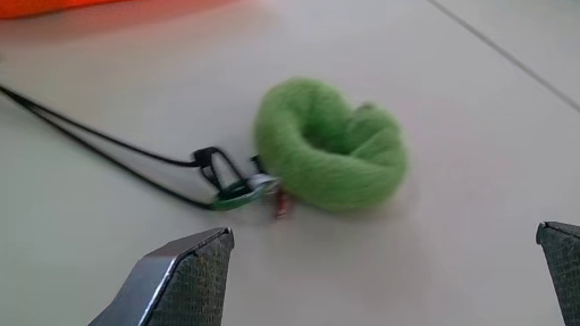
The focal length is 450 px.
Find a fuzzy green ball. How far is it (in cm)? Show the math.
Position in the image: (338, 156)
Opposite edges: (256, 116), (400, 180)
Apparent span = √((400 - 256)² + (180 - 116)²) = 158 px
Actual span ≈ 6.2 cm
Depth = focal length × actual span / apparent span = 450 × 6.2 / 158 = 17.7 cm
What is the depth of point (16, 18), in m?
0.208
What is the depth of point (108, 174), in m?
0.169
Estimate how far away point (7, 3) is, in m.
0.193
